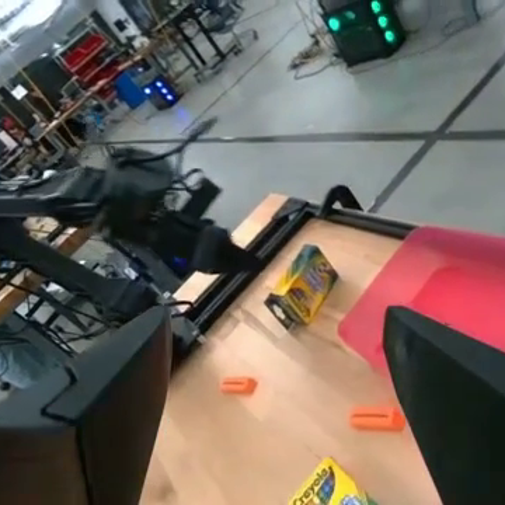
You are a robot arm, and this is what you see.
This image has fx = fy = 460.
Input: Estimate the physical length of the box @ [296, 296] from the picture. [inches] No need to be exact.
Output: 5 inches
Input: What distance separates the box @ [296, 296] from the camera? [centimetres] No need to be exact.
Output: 66 centimetres
